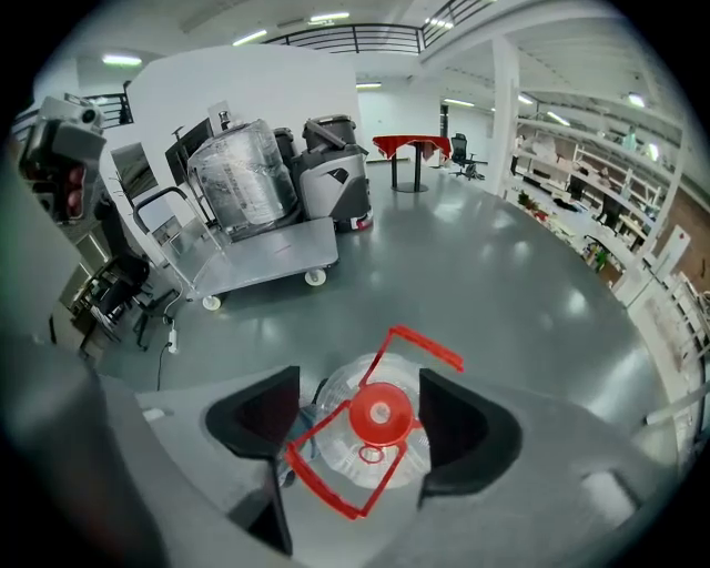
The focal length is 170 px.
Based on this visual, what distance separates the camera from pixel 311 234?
1.104m

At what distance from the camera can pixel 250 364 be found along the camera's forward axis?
699mm

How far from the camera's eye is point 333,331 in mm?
787

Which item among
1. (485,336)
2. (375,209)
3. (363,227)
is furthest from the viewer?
(375,209)

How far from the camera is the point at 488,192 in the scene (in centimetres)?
202.2

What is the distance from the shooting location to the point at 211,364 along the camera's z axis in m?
0.703

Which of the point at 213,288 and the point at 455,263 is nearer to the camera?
the point at 213,288

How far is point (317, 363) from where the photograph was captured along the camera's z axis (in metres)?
0.684

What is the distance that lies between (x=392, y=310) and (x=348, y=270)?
1.342 ft

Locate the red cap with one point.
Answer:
[381,411]

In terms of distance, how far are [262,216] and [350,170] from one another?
2.632ft

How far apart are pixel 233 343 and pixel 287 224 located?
1029 millimetres

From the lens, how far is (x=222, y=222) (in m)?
1.214

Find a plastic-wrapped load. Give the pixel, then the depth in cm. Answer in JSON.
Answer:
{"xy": [239, 171], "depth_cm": 96.0}

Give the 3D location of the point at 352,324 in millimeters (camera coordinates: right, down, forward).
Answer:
(-18, 172, 801)

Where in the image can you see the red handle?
[326, 492]

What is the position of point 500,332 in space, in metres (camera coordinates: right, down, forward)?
(0.702, 0.209, 0.649)

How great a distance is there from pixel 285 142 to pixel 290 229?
123.4 centimetres

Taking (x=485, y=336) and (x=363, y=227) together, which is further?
(x=363, y=227)

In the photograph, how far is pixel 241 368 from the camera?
2.246 feet
